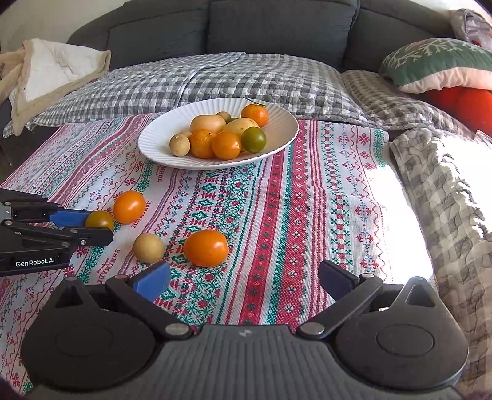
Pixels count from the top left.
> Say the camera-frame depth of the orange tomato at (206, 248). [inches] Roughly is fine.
7 inches.
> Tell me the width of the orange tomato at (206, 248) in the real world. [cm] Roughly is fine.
4 centimetres.
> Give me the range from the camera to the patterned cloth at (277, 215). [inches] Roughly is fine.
9 inches.
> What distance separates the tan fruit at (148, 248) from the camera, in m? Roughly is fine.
0.18 metres.
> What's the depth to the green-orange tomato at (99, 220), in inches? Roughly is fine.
8 inches.
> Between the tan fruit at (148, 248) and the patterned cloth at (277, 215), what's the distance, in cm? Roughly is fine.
12 centimetres.
